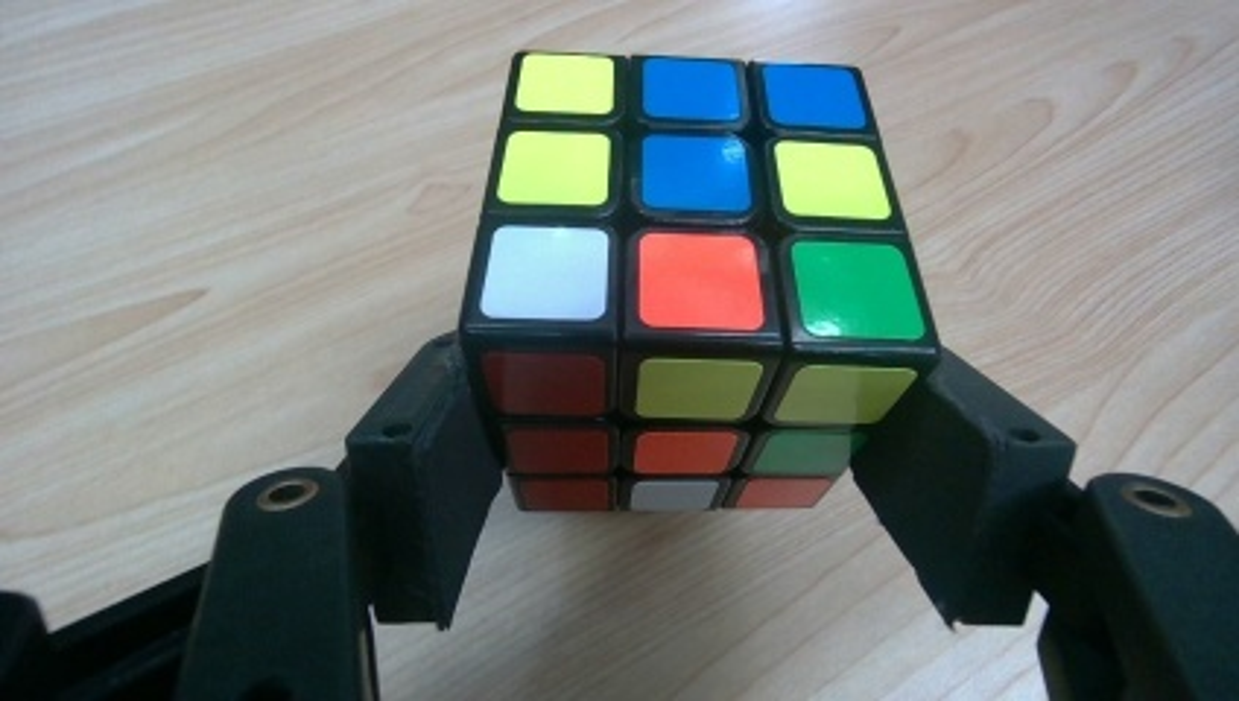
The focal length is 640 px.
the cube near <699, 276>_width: 57 millimeters
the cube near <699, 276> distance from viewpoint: 80 millimeters
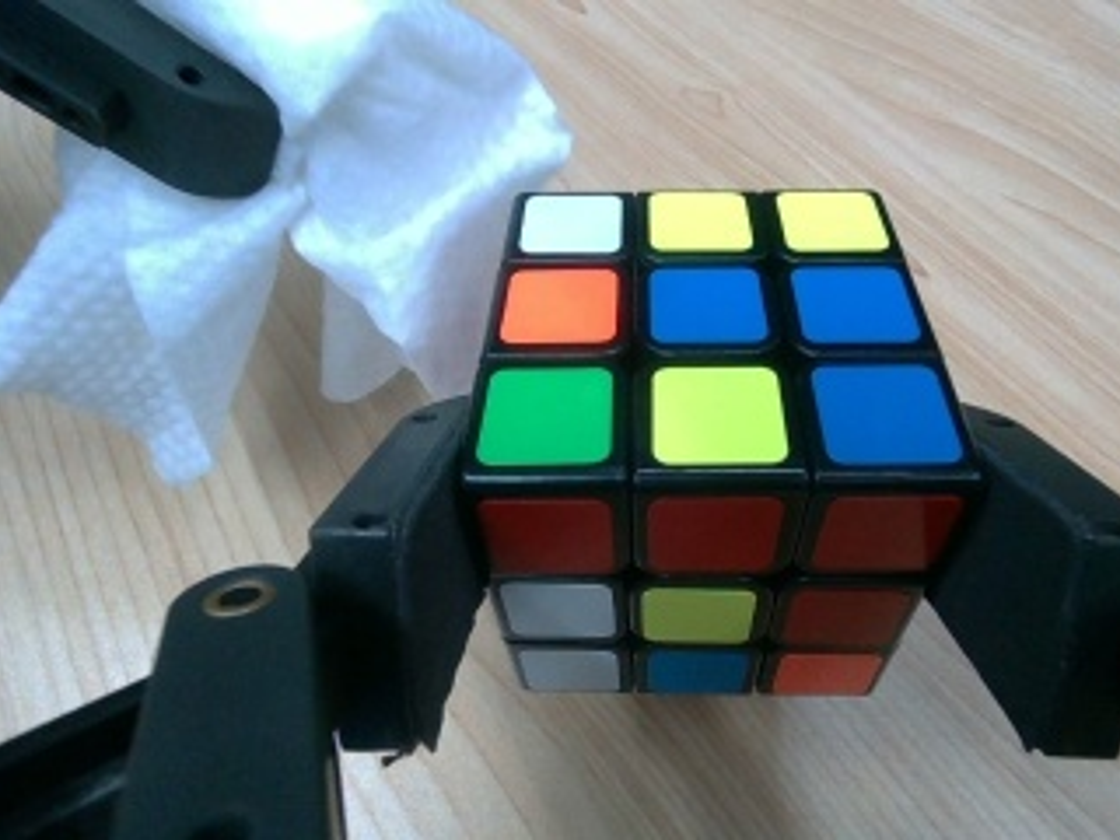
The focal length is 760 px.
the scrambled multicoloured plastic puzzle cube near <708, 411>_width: 47 millimeters
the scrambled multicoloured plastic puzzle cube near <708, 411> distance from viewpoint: 74 millimeters
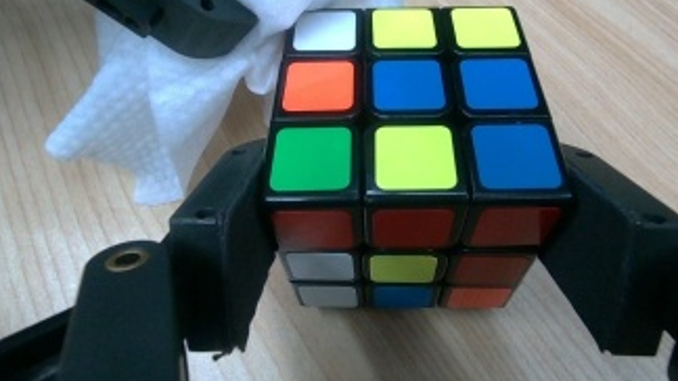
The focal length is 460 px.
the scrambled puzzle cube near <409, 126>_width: 47 millimeters
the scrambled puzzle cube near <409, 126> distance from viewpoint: 77 millimeters
